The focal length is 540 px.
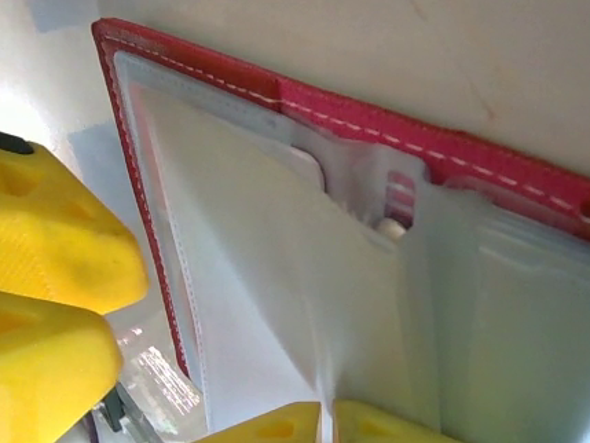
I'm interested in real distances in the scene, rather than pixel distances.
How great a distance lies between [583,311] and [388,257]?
25 millimetres

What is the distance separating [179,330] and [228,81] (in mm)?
80

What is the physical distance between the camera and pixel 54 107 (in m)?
0.18

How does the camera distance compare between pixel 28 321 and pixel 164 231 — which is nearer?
pixel 28 321

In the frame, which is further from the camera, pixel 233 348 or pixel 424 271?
pixel 233 348

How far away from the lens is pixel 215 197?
99 mm

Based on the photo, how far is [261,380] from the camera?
0.12 meters

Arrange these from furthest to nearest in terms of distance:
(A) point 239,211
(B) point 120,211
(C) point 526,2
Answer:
(B) point 120,211, (A) point 239,211, (C) point 526,2

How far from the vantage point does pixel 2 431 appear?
7.8 centimetres

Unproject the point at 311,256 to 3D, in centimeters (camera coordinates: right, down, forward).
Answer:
(0.3, 0.5, 8.2)

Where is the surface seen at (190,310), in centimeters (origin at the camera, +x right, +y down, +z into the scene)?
(-2.5, 2.1, 13.0)

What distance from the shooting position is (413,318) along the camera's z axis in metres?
0.07

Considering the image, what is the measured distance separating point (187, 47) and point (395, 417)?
0.07 metres

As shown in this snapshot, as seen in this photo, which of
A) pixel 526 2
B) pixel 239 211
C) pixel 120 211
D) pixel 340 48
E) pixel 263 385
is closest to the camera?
pixel 526 2

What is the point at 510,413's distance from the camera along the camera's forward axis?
64mm

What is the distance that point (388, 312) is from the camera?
0.239 ft

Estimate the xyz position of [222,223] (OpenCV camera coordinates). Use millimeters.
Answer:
(-13, 0, 101)

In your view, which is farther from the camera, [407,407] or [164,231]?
[164,231]

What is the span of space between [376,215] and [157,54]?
5.4cm

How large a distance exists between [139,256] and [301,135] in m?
0.05

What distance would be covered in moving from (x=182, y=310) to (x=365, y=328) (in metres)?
0.07

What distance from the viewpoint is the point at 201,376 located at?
0.468 ft

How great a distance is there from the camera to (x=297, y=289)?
0.09 metres
